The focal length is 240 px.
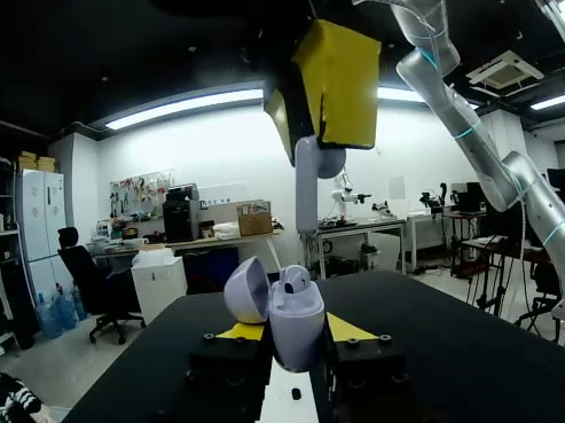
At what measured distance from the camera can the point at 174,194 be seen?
2.69 m

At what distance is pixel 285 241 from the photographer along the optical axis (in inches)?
123.66

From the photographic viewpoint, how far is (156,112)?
2730 mm

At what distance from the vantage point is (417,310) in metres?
0.41

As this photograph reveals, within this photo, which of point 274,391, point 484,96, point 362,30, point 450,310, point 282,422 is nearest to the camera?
point 282,422

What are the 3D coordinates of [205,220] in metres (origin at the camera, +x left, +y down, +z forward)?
(0.959, 0.107, 2.917)

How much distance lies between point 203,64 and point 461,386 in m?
3.67

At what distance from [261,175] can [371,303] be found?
109.95 inches

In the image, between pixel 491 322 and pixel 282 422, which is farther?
pixel 491 322

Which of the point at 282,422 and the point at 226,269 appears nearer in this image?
the point at 282,422

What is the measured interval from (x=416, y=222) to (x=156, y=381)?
3.62 meters

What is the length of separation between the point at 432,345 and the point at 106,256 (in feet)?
10.85

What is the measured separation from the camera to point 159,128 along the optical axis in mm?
3156

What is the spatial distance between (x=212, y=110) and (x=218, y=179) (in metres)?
1.04

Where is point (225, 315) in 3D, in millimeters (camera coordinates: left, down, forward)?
(137, 240, 517)

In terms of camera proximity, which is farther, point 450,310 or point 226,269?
point 226,269

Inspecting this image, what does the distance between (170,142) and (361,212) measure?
2814mm

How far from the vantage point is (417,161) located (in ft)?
10.65

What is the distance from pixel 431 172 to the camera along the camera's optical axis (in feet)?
10.63

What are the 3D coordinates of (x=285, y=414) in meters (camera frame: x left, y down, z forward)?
(0.001, 0.222, 0.197)

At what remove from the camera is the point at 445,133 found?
129.55 inches

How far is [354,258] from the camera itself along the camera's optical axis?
317.5cm

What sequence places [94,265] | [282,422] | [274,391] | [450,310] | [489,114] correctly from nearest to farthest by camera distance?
[282,422] < [274,391] < [450,310] < [94,265] < [489,114]
